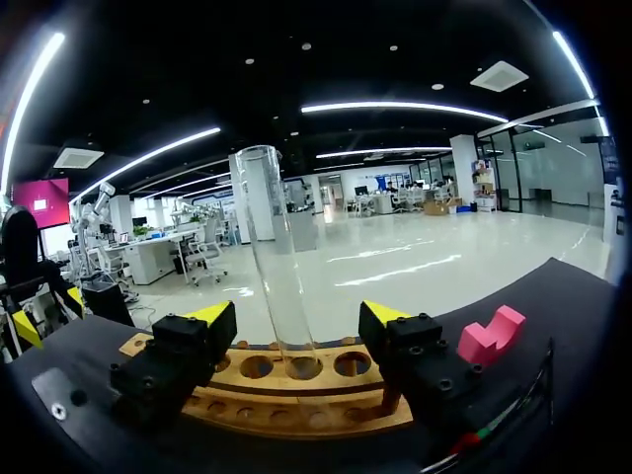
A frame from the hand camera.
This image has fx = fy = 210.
I want to know how far the point at 217,210 is from the camera.
[A] 486 centimeters [B] 694 centimeters
=> A
please estimate depth for the point at 397,241
[A] 170 centimeters [B] 344 centimeters
=> B
Compare the point at 474,253 with the point at 161,194: which one is closer to the camera?
[A] the point at 474,253 [B] the point at 161,194
=> A
Let me know whether the point at 480,253 is farther from the camera than 400 centimeters.
[A] Yes [B] No
=> B
